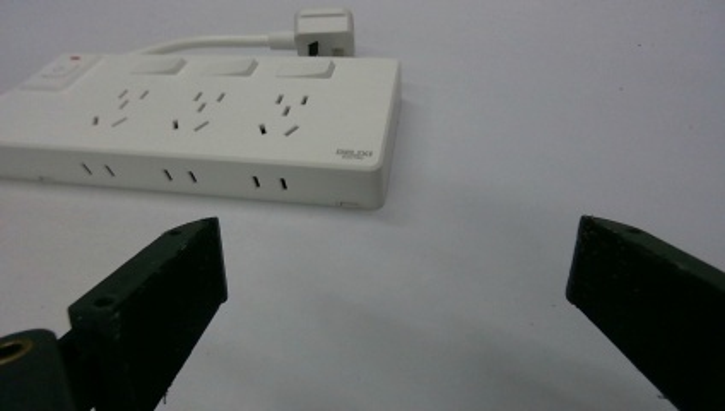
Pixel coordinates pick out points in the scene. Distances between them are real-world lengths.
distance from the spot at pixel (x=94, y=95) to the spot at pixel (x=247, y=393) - 0.177 metres
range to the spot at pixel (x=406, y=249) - 0.150 metres
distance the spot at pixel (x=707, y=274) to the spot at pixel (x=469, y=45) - 0.224 metres
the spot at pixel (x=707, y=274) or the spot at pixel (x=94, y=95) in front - The spot at pixel (x=707, y=274)
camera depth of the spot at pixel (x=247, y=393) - 0.118 metres
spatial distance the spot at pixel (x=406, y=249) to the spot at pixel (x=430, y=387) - 0.052 metres
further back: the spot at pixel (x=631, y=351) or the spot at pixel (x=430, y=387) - The spot at pixel (x=430, y=387)
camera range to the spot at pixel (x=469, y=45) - 0.252 metres
